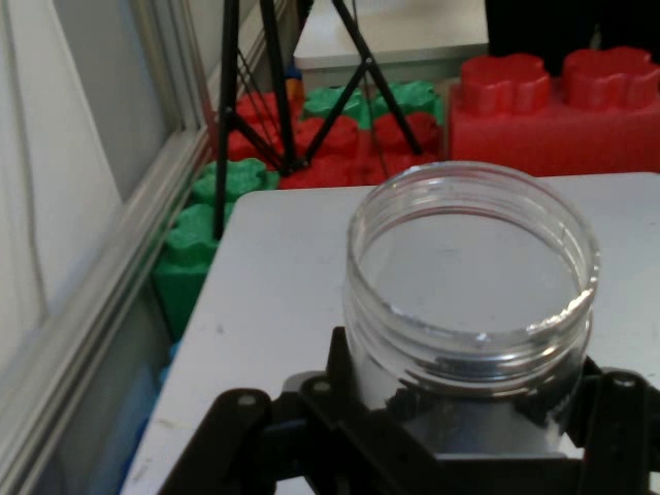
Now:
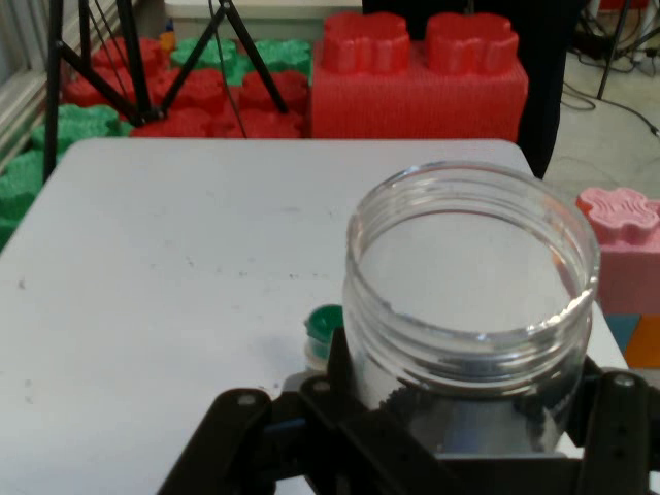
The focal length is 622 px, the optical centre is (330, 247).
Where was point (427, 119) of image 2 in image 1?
[569, 154]
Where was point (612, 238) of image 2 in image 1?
out of view
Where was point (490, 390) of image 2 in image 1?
moved
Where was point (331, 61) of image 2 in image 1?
[471, 104]
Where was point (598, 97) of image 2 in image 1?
out of view
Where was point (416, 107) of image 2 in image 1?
[557, 144]
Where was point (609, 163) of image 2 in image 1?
out of view
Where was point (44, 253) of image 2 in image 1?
[233, 299]
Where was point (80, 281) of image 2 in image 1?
[269, 324]
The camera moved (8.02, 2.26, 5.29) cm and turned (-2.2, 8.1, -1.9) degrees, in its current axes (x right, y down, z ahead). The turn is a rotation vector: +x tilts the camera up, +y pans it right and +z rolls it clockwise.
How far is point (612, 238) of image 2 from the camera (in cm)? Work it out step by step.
In image 1: out of view, so can't triangulate
Depth ~ 104.2 cm
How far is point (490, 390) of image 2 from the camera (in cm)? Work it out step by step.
In image 1: it moved, so can't triangulate
Depth ~ 13.5 cm
